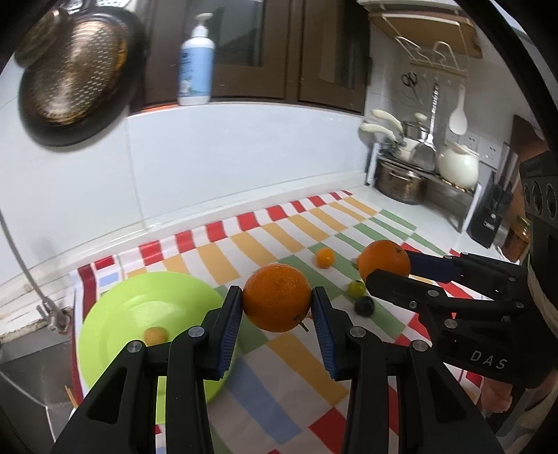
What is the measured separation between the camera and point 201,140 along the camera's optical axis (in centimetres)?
33.3

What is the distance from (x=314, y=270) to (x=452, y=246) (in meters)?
0.43

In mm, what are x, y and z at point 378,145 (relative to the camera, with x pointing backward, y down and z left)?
(-637, -318, -356)

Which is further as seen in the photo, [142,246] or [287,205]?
[287,205]

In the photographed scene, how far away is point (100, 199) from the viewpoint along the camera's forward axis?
26.0 cm

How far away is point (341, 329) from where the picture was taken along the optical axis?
82 millimetres

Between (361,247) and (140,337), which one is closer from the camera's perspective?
(140,337)

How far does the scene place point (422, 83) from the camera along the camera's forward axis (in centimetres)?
47.7

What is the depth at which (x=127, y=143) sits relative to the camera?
25.1 centimetres

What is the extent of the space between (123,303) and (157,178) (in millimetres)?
210

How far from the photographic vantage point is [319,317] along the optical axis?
0.10 m

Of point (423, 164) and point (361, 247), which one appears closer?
point (361, 247)

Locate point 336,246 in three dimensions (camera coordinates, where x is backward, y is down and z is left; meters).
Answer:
(-0.407, 0.018, -0.116)

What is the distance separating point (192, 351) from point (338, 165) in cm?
64.5

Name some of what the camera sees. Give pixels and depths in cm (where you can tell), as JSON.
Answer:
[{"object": "small yellow fruit", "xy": [155, 335], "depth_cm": 19.7}, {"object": "white kettle", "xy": [459, 167]}, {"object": "dark fruit", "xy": [364, 306], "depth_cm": 26.1}, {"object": "green plate", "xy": [114, 307], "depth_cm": 22.9}, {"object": "knife block", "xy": [491, 216]}, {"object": "green fruit", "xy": [356, 287], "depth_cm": 28.8}]

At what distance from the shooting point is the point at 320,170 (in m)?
0.57

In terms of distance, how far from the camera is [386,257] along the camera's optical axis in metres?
0.14

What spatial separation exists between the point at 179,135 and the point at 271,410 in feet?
1.32
